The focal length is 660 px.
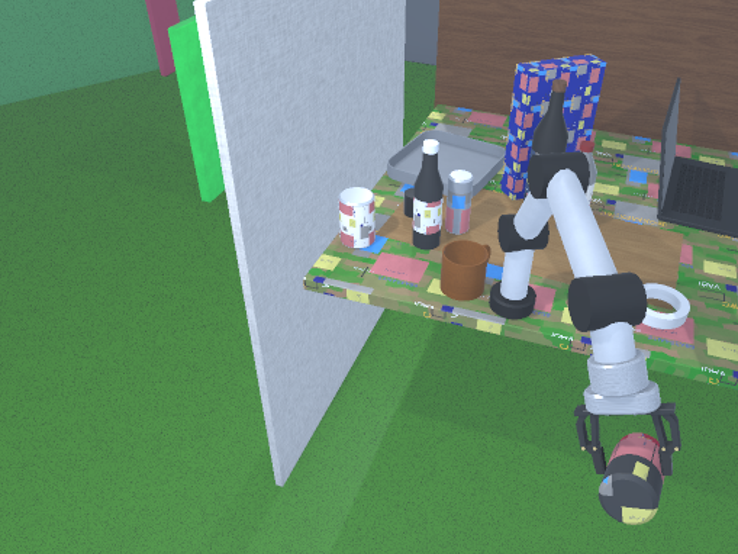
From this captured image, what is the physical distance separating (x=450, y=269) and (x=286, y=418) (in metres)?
0.712

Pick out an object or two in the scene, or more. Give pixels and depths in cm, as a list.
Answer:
- bottle (428, 200): 132.0 cm
- laptop (708, 190): 156.6 cm
- jar (632, 480): 74.8 cm

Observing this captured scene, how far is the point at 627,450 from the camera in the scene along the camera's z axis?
0.808 meters

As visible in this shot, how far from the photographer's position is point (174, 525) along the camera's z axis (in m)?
1.700

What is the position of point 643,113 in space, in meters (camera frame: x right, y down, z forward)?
(0.769, -0.459, 1.798)

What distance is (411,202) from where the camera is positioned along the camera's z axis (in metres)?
1.471

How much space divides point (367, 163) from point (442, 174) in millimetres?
305

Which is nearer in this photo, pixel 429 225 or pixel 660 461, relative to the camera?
pixel 660 461

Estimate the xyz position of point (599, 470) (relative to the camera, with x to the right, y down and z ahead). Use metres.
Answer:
(0.299, 0.252, 0.824)

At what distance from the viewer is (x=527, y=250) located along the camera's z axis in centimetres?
113.1

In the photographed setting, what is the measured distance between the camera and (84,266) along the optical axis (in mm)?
2605

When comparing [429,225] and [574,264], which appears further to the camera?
[429,225]

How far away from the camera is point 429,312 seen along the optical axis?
124.8 cm

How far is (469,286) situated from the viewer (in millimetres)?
1233

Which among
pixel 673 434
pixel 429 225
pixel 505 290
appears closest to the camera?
pixel 673 434

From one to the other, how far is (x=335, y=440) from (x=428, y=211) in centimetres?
85.9

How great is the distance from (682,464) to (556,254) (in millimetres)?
875

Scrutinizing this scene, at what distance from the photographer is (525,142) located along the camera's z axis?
1468 mm
